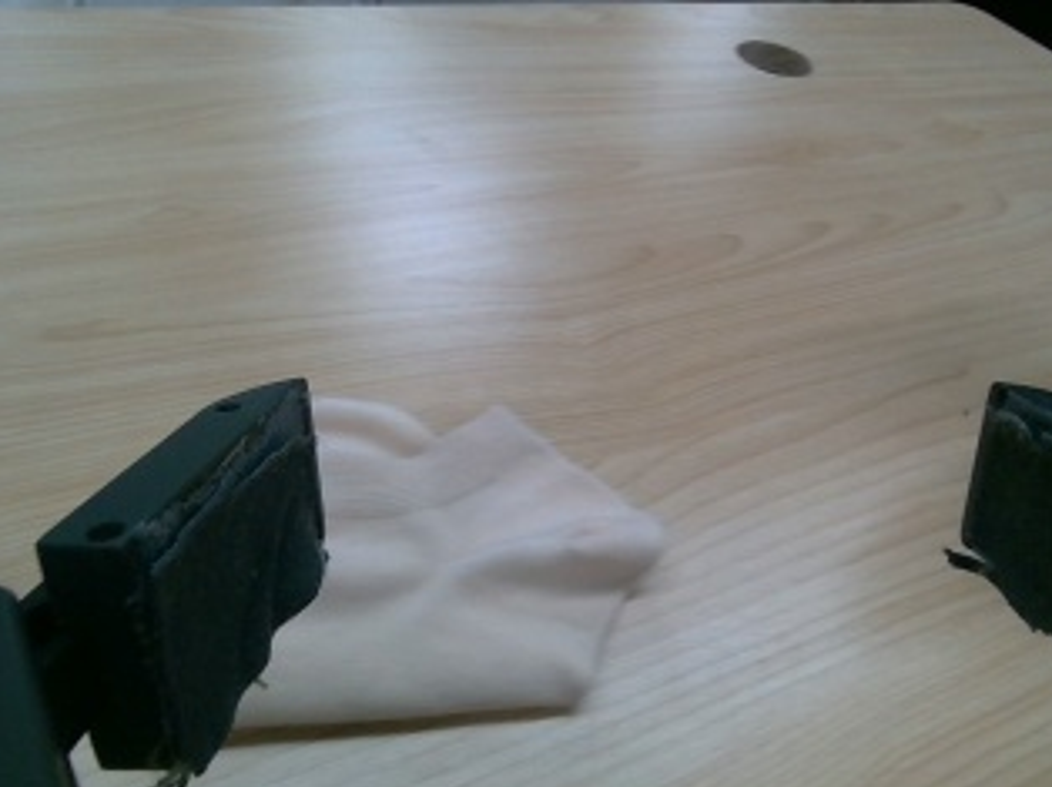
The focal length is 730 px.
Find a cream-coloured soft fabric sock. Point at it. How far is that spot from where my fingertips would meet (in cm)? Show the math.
Where the fingertips would meet: pixel (635, 443), depth ≈ 11.2 cm
Cream-coloured soft fabric sock: pixel (494, 550), depth ≈ 18.0 cm
Ahead = object depth - fingertip depth = 18.0 - 11.2 = 6.8 cm
Right of the fingertips ≈ -2.9 cm
Down from the fingertips ≈ 3.1 cm
Total distance = sqrt(ahead^2 + right^2 + down^2) = sqrt(6.8^2 + (-2.9)^2 + 3.1^2) = 8.0 cm
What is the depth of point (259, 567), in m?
0.076
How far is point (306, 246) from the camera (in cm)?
26.7
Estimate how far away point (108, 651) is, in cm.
6.0
